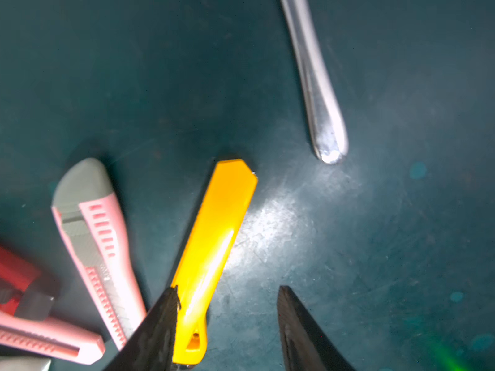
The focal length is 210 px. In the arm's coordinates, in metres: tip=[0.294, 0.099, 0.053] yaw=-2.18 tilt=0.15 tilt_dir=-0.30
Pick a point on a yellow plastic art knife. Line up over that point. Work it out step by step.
Yellow plastic art knife: pixel (233, 181)
Where the gripper would land: (224, 256)
Gap right in the image ~ 0.004 m
Gap up in the image ~ 0.043 m
Image right, in the arm's axes = (cos(yaw), sin(yaw)) = (cos(-2.18), sin(-2.18)) = (-0.572, -0.820)
Image up, in the arm's axes = (-sin(yaw), cos(yaw)) = (0.820, -0.572)
Move = gap right * image right + gap up * image up = 0.004 * (-0.572, -0.820) + 0.043 * (0.820, -0.572) = (0.033, -0.028) m
Target = tip + move = (0.294, 0.099) + (0.033, -0.028) = (0.327, 0.071) m
Length of the move = sqrt(0.033**2 + (-0.028)**2) = 0.043 m
Already lined up (within 0.02 m)? 0.043 >= 0.02, so no
